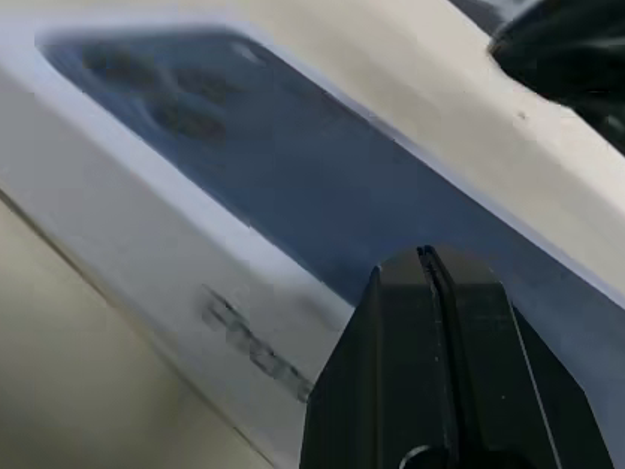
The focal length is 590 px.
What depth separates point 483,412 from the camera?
5.9 cm

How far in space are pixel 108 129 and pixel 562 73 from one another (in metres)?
0.112

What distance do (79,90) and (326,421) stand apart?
10.1 centimetres

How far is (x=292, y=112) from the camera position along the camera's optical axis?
175 millimetres

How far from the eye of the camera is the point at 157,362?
0.135 metres

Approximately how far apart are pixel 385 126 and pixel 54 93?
4.18 inches

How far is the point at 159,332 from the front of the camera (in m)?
0.134

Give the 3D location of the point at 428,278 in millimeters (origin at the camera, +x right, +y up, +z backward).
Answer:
(16, -6, -80)

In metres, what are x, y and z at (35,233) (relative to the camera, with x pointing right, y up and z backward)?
(-0.064, 0.000, -0.143)

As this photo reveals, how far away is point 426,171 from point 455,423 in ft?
0.451

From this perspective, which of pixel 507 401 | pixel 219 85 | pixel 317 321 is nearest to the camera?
pixel 507 401

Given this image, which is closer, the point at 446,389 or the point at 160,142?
the point at 446,389

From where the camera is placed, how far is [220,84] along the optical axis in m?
0.165

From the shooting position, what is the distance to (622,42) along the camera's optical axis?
0.144 meters

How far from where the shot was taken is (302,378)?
0.383 feet

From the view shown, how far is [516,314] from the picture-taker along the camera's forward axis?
7.4 cm

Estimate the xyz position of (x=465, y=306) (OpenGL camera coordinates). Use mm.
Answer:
(19, -9, -71)

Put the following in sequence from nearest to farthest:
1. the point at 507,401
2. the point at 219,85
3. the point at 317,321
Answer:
the point at 507,401 → the point at 317,321 → the point at 219,85

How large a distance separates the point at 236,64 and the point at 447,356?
13.7 centimetres

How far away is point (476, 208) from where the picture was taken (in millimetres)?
186

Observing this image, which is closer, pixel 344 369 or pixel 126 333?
pixel 344 369

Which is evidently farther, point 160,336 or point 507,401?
point 160,336

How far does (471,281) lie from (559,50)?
9.5cm
